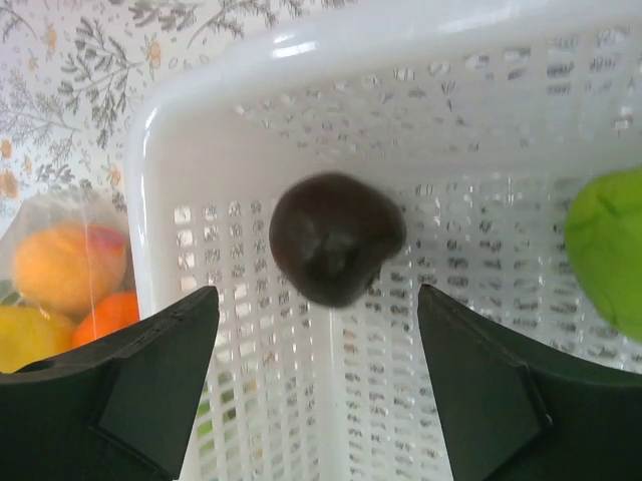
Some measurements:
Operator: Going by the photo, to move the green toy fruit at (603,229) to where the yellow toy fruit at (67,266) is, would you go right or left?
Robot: left
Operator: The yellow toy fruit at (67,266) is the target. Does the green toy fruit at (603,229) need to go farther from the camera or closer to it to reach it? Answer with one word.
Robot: farther
